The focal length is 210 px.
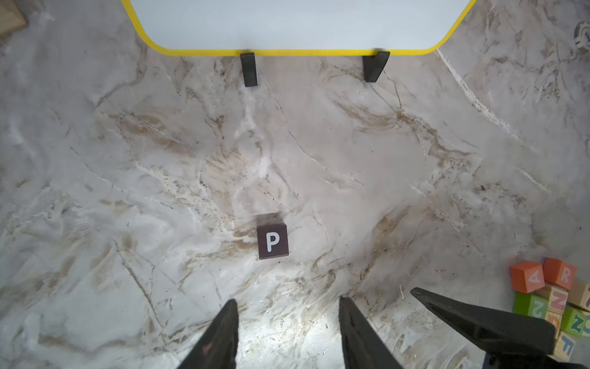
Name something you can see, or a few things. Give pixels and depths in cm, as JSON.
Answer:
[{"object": "whiteboard", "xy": [300, 25], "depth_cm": 18.5}]

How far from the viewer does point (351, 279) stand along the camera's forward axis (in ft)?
0.77

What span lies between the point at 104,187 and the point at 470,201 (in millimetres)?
409

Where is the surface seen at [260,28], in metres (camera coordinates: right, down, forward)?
(-0.027, -0.134, 0.182)

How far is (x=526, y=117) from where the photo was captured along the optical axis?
27.8 centimetres

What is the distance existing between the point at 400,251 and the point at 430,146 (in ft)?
0.41

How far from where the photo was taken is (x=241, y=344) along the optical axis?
8.39 inches

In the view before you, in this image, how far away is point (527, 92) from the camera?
0.913ft

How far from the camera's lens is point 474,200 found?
10.37 inches

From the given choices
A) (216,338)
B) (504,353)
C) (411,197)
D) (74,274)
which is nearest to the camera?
(216,338)

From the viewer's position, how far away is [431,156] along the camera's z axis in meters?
0.25

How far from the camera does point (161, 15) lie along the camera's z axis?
0.532 feet

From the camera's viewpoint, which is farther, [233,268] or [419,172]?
[419,172]

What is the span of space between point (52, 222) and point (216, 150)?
0.15 metres

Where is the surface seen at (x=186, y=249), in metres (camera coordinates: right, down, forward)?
(-0.103, 0.054, 0.205)

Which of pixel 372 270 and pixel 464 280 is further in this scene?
pixel 464 280

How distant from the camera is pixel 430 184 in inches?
9.94

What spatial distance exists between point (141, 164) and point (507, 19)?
47.6cm
